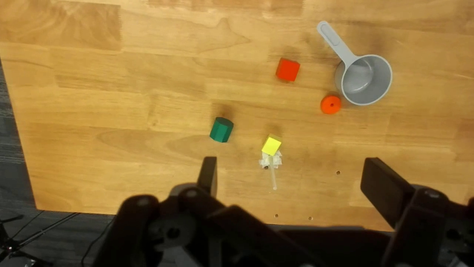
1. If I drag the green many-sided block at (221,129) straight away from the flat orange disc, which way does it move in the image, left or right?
Left.
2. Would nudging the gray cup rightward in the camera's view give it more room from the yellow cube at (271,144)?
Yes.
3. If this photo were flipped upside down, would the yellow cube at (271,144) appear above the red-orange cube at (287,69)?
Yes.
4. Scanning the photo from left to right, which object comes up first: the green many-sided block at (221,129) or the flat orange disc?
The green many-sided block.
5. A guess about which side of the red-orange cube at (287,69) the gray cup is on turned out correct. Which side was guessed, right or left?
Right.
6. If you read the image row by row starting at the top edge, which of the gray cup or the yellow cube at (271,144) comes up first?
The gray cup.
